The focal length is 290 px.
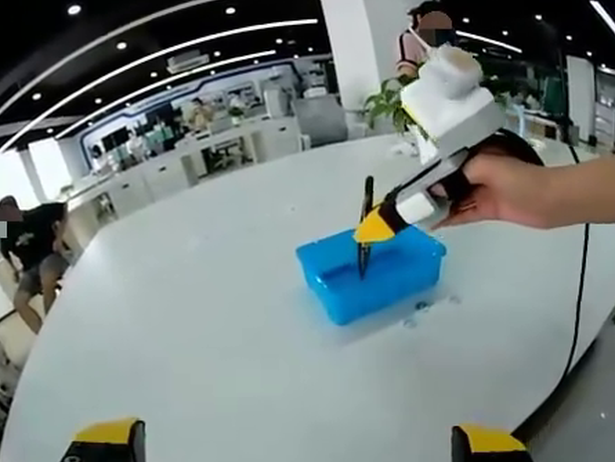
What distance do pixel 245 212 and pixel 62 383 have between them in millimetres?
556

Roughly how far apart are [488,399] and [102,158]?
18.620ft

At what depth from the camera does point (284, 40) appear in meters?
4.83

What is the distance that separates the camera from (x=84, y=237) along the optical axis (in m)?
2.74

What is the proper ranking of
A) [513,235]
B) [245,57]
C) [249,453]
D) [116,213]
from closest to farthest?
[249,453] → [513,235] → [116,213] → [245,57]

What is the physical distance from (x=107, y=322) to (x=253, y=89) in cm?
557.6

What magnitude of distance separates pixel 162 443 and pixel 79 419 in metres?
0.16

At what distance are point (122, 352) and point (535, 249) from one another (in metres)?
0.69

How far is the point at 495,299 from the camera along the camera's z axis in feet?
1.04

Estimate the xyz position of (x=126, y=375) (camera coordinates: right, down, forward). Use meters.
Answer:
(-0.253, 0.189, 0.310)

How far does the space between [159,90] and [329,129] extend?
4078mm

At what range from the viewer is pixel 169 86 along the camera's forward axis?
4.67 metres

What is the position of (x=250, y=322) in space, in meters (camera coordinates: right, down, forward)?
(-0.075, 0.120, 0.367)

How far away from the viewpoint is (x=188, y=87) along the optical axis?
188.42 inches

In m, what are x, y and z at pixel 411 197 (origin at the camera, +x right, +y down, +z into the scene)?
(0.084, -0.030, 0.228)

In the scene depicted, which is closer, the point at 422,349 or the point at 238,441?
the point at 238,441

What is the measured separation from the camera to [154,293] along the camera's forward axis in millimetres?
476

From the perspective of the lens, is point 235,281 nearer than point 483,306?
No

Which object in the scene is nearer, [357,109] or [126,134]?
[357,109]

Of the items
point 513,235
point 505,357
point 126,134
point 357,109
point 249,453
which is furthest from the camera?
point 126,134

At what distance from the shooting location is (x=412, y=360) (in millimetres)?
269

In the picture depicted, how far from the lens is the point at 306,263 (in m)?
0.37

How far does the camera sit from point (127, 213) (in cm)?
235.7
